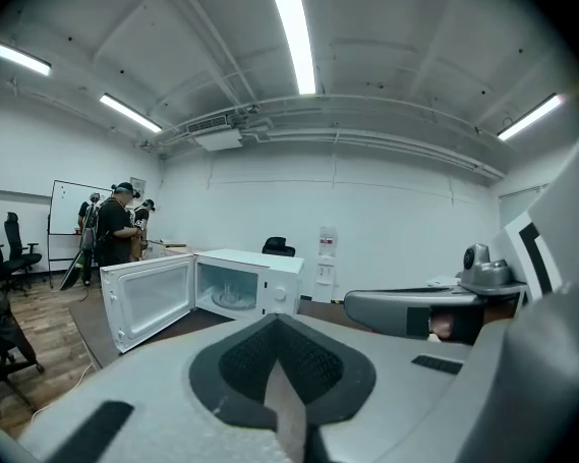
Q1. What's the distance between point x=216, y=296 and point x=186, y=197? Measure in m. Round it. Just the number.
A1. 3.64

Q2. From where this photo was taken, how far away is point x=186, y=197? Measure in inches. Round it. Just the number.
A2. 130

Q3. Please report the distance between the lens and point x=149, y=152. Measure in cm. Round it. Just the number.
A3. 297

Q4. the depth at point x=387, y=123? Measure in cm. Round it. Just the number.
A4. 226

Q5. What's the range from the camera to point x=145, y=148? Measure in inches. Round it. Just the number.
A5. 108

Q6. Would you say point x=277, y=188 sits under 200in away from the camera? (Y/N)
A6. Y.

